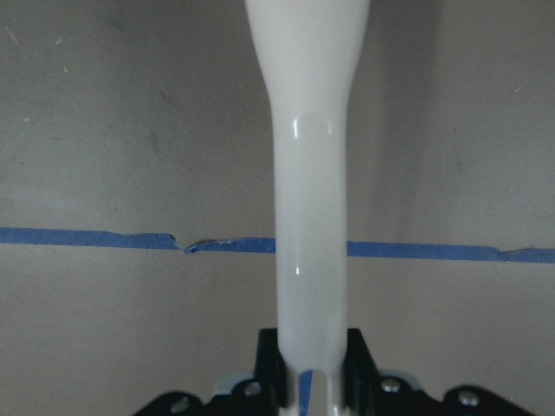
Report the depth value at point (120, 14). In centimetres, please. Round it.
19 centimetres
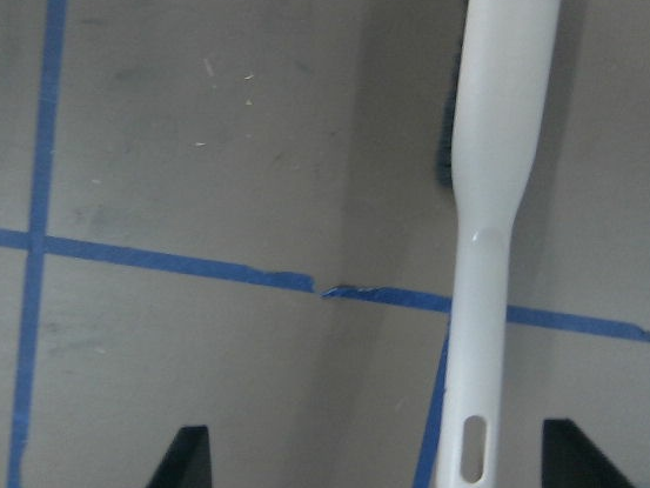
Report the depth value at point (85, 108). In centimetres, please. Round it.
29 centimetres
